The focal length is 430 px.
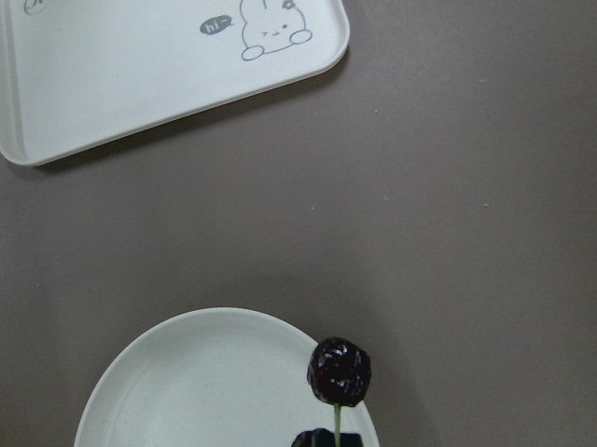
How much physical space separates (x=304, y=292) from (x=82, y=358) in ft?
0.570

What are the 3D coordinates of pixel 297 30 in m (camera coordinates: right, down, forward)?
(-0.002, -0.156, 0.349)

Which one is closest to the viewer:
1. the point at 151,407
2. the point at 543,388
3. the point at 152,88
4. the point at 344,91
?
the point at 543,388

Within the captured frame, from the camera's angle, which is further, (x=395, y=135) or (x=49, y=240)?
(x=49, y=240)

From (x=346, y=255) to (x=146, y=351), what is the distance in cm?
15.0

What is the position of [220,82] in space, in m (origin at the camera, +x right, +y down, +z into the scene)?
(-0.064, -0.113, 0.349)

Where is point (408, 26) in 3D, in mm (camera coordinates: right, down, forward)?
(84, -153, 336)

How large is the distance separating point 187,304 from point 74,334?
9.2 centimetres

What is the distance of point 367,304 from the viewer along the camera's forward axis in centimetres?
29.6

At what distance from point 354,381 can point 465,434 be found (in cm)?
15.9

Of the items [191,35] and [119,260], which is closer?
[119,260]

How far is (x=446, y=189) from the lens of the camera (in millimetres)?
304

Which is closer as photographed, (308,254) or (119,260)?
(308,254)

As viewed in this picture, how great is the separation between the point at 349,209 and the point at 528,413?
0.564ft

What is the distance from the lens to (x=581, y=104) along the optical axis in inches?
11.89

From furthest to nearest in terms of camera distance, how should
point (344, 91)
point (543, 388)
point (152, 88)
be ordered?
1. point (152, 88)
2. point (344, 91)
3. point (543, 388)

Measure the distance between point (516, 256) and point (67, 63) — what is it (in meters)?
0.395

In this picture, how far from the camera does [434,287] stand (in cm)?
29.2

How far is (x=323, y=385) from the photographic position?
157 millimetres

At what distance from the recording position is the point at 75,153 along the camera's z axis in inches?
14.01

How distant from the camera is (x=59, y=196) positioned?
354 millimetres

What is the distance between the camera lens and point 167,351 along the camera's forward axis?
0.293 meters

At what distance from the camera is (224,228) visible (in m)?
0.324
